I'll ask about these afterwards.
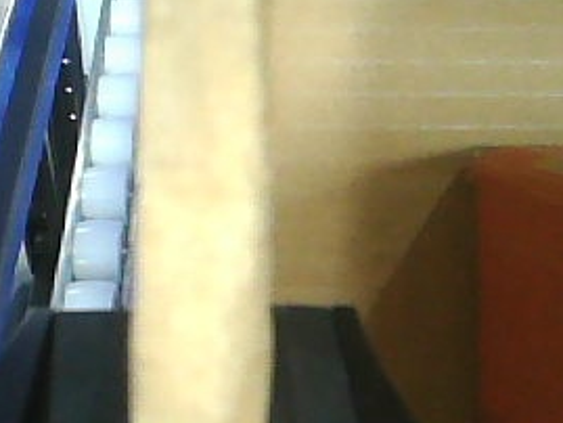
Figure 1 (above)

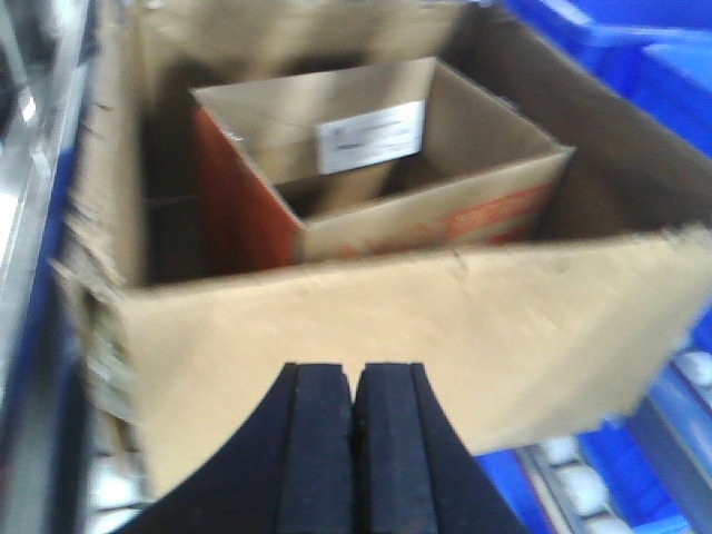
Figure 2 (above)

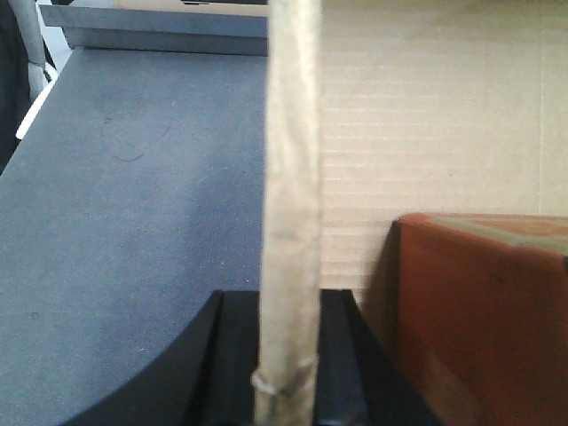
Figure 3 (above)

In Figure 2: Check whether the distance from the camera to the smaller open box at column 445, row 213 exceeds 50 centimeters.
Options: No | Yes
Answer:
No
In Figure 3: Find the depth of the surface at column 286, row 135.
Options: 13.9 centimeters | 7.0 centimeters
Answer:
7.0 centimeters
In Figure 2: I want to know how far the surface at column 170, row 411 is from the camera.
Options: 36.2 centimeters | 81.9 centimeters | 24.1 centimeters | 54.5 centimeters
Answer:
24.1 centimeters
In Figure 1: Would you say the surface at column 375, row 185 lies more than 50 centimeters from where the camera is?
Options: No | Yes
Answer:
No
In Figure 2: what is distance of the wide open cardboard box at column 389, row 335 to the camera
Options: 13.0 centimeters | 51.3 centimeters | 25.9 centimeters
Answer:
25.9 centimeters
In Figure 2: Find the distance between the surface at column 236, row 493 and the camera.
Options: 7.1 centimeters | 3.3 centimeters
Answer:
7.1 centimeters
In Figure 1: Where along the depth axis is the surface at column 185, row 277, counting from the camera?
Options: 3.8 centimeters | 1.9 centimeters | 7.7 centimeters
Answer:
7.7 centimeters
